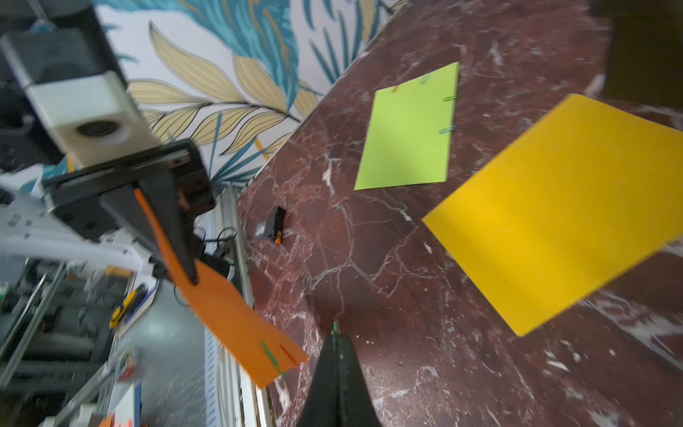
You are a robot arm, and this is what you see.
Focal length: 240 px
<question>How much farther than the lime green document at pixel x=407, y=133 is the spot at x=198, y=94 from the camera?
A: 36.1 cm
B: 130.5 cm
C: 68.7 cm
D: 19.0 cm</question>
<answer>D: 19.0 cm</answer>
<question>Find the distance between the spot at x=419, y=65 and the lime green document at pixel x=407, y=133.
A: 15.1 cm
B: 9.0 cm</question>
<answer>A: 15.1 cm</answer>
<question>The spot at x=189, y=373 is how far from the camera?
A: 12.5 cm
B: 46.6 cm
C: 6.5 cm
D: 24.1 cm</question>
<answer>B: 46.6 cm</answer>
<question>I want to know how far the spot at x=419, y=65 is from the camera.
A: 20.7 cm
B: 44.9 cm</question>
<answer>B: 44.9 cm</answer>
